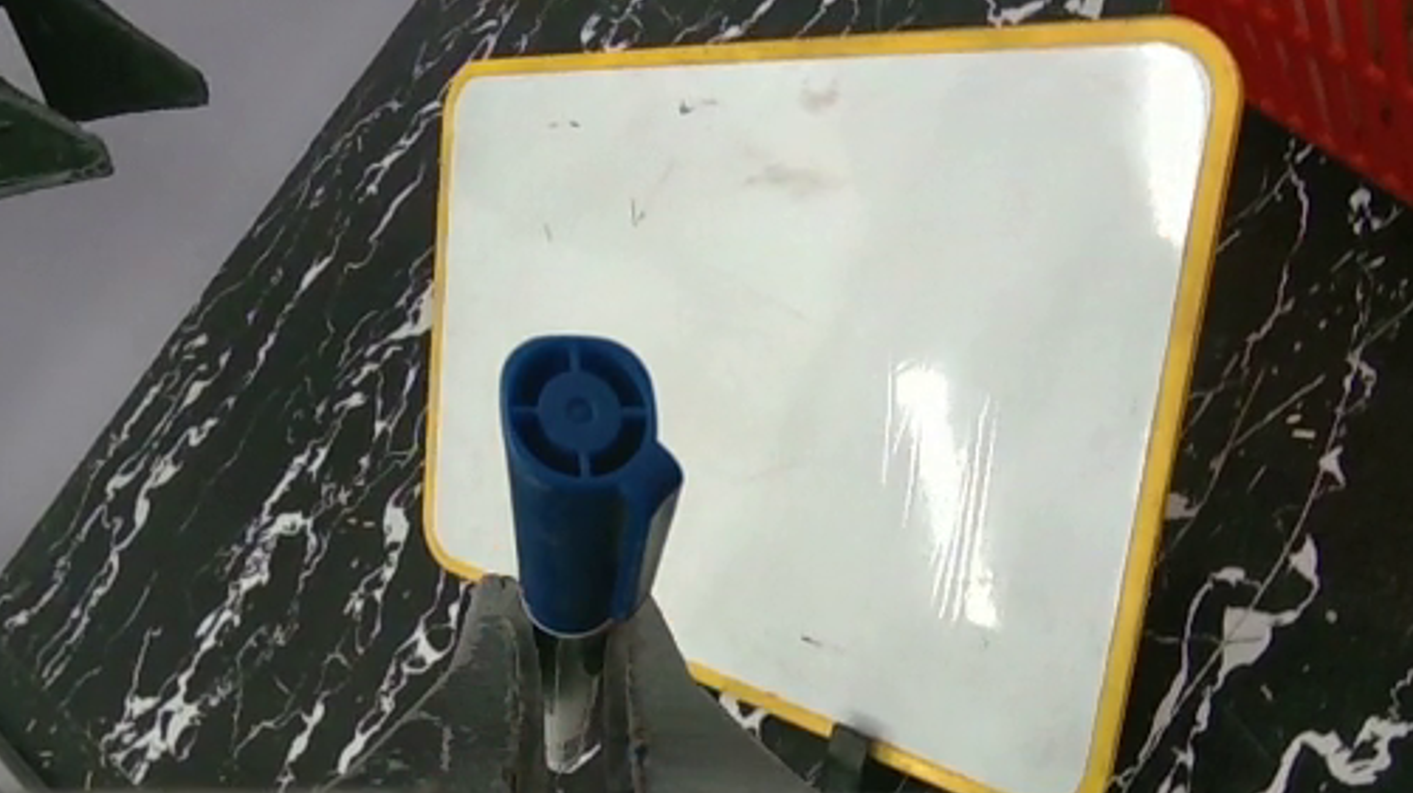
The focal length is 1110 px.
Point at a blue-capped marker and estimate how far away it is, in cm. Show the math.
Location: (593, 475)
Endpoints: (510, 492), (681, 473)
Size in pixels = √((681 − 510)² + (492 − 473)²) = 172 px
True size ≈ 1.6 cm
Distance = focal length × true size ÷ size in pixels = 1110 × 1.6 ÷ 172 = 10.3 cm
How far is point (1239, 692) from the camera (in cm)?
32.0
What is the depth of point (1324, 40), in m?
0.330
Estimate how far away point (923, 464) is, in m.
0.319
